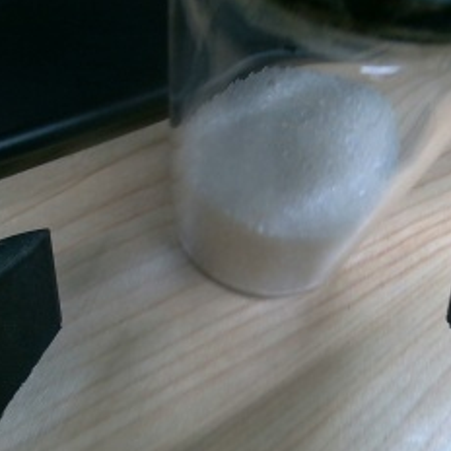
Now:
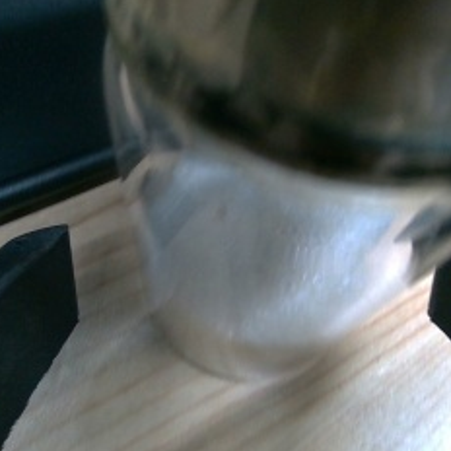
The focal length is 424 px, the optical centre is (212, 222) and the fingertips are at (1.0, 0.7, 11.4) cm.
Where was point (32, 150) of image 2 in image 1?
[71, 93]
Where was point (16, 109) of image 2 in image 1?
[55, 57]
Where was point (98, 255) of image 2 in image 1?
[129, 191]
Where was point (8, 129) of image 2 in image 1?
[49, 74]
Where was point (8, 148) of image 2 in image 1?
[50, 91]
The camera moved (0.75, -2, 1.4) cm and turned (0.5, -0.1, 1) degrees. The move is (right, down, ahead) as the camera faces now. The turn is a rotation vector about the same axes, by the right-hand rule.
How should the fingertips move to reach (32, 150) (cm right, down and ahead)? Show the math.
In image 1: (71, 93)
Lens distortion: small
Corrected for the turn = (71, 93) rotated by (-0.5, 0.1, -1) degrees = (70, 100)
Disparity in y = 100 - 150 = -50 px
Pixels from centre = 100 - 222 = -122 px
Depth = (focal length * move down - pixels from centre * move ahead) / disparity = (424 * (-2) - (-122) * 1.4) / (-50) = (-848 - (-170.8)) / (-50) = -677.2 / (-50) = 13.5 cm
Right of the camera = (x - centre x) * depth / focal length = (32 - 212) * 13.5 / 424 = -5.7 cm
Down from the camera = (y - centre y) * depth / focal length = (150 - 222) * 13.5 / 424 = -2.3 cm
From the fingertips = (right, down, depth) - fingertips = (-5.7, -2.3, 13.5) - (1.0, 0.7, 11.4) = (-6.7, -3.0, 2.1) cm
Is that point where the fingertips would close? no
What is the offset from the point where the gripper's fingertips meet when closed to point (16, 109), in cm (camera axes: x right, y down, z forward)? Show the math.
In image 1: (55, 57)
Lens distortion: small
Corrected for the turn = (55, 57) rotated by (-0.5, 0.1, -1) degrees = (54, 64)
Disparity in y = 64 - 109 = -45 px
Pixels from centre = 64 - 222 = -158 px
Depth = (focal length * move down - pixels from centre * move ahead) / disparity = (424 * (-2) - (-158) * 1.4) / (-45) = (-848 - (-221.2)) / (-45) = -626.8 / (-45) = 13.9 cm
Right of the camera = (x - centre x) * depth / focal length = (16 - 212) * 13.9 / 424 = -6.4 cm
Down from the camera = (y - centre y) * depth / focal length = (109 - 222) * 13.9 / 424 = -3.7 cm
From the fingertips = (right, down, depth) - fingertips = (-6.4, -3.7, 13.9) - (1.0, 0.7, 11.4) = (-7.4, -4.4, 2.5) cm
Is that point where the fingertips would close? no
